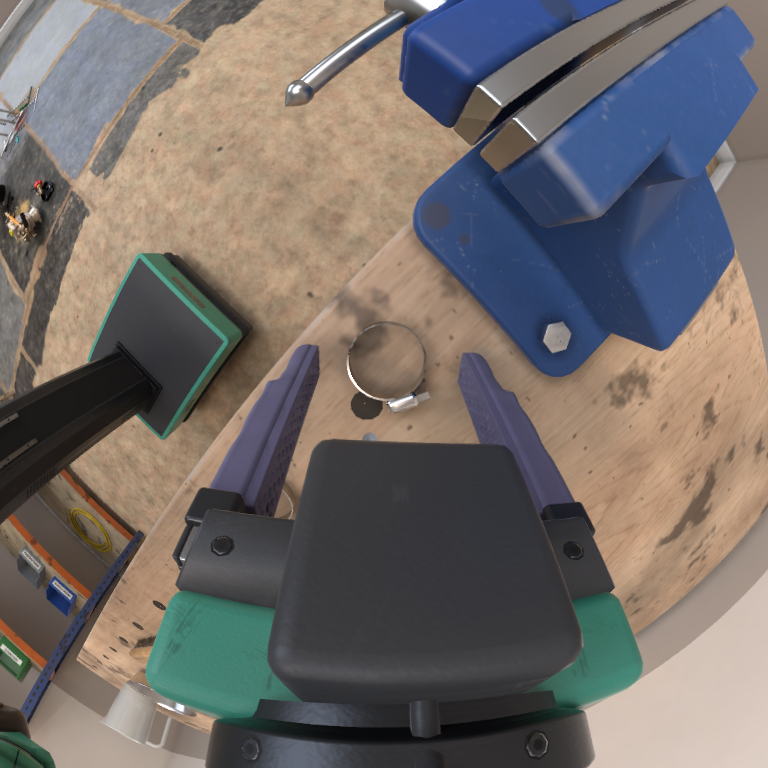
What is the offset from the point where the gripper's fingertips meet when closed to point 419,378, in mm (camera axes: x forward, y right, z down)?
(19, 16, 7)

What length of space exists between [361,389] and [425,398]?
35 millimetres

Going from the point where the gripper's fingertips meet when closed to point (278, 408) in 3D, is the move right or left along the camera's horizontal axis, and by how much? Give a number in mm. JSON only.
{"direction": "left", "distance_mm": 39}

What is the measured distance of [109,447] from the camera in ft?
4.000

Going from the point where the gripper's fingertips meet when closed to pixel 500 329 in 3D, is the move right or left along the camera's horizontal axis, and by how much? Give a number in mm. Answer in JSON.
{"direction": "right", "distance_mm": 62}

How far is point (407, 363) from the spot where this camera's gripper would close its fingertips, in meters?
0.025

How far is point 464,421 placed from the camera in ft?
0.664

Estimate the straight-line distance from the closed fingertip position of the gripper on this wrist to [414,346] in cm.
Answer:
2.6

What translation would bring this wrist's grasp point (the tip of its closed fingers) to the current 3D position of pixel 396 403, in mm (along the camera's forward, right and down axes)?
(17, 4, 21)

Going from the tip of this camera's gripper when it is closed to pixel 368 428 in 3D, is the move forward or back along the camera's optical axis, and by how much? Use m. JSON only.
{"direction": "forward", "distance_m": 0.035}

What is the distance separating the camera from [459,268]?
16.0cm

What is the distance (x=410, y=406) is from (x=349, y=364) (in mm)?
40

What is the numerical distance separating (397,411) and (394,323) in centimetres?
4.8

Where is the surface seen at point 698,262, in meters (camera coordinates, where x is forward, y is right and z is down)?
(0.100, 0.139, -0.054)

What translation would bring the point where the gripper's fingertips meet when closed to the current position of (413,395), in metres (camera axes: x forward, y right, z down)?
(0.016, 0.013, 0.016)

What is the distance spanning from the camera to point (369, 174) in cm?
90.8

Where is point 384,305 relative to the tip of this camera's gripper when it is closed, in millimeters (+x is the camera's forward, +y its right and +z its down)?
(12, -3, -32)

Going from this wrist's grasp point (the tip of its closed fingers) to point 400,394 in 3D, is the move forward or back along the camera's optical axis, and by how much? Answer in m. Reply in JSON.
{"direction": "forward", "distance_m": 0.020}

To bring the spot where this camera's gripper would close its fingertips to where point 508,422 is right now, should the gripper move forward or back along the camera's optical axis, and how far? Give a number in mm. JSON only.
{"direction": "back", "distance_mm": 57}

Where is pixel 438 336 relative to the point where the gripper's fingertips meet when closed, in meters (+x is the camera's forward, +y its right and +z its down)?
(0.017, 0.027, -0.016)
